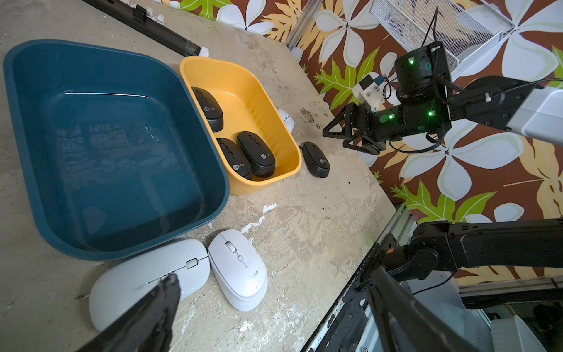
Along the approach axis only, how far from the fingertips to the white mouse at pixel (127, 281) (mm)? 60
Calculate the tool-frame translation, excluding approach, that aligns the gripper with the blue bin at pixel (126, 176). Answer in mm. left by 195 / down by 29
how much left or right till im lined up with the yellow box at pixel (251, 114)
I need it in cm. left by 6.3
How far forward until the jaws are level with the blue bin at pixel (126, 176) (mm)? 159
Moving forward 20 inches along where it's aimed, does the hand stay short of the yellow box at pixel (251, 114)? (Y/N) N
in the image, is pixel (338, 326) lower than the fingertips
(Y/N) Y
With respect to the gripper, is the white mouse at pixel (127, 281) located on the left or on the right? left
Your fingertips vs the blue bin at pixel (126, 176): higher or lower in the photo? lower
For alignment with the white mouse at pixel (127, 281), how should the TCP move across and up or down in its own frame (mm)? left by 143 / down by 81
